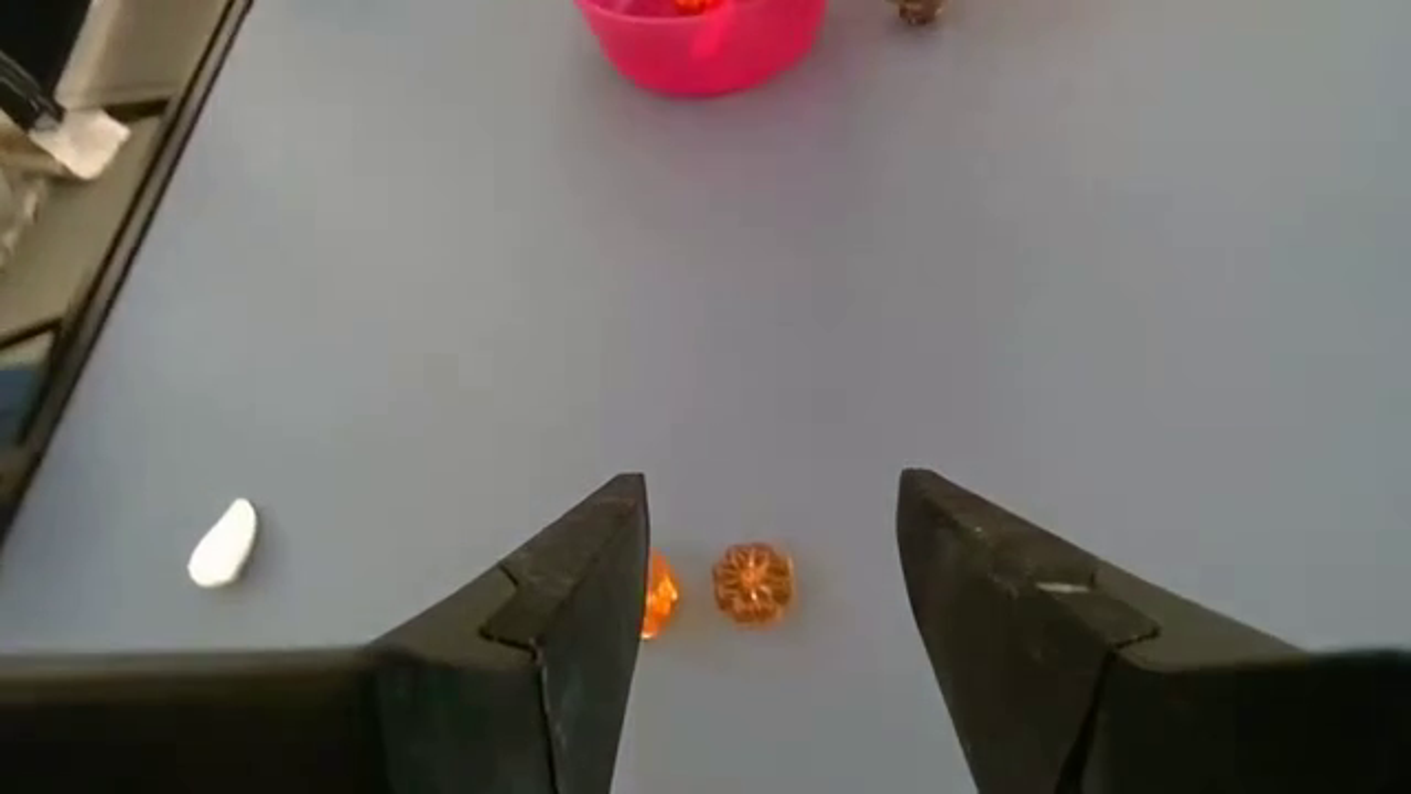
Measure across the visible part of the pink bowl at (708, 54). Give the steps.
Physical size ≈ 8.5 cm
Edges: (602, 48), (808, 48)
Apparent size = 808 − 602 = 206 px
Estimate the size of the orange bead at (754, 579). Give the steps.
Physical size ≈ 2.2 cm
Edges: (754, 543), (754, 625)
Apparent size = 625 − 543 = 82 px
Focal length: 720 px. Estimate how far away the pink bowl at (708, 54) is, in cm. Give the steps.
Distance from the camera = focal length × physical size ÷ apparent size = 720 × 8.5 ÷ 206 = 29.7 cm
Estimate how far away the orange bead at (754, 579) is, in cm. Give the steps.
Distance from the camera = focal length × physical size ÷ apparent size = 720 × 2.2 ÷ 82 = 19.3 cm
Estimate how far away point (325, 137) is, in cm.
33.4
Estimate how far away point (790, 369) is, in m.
0.237
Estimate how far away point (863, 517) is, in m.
0.211
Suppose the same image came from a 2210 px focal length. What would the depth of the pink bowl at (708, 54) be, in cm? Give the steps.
Distance from the camera = focal length × physical size ÷ apparent size = 2210 × 8.5 ÷ 206 = 91.2 cm
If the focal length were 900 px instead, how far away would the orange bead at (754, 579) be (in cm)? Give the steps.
Distance from the camera = focal length × physical size ÷ apparent size = 900 × 2.2 ÷ 82 = 24.1 cm
